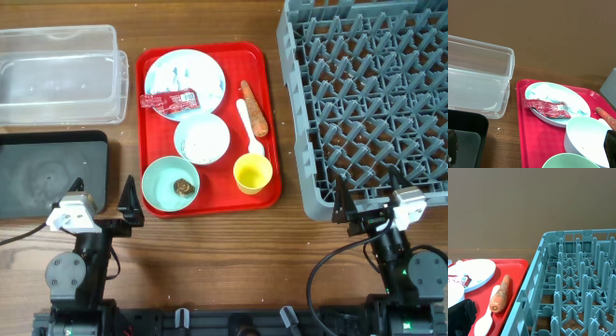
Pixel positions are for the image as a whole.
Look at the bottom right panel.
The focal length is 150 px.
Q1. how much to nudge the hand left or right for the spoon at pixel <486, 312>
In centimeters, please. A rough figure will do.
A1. left by 13 centimeters

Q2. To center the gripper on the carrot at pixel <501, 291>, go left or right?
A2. left

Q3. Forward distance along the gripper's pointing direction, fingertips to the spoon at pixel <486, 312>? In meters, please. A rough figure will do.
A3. 0.18 meters

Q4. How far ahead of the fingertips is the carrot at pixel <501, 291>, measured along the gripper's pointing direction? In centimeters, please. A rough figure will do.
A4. 22 centimeters

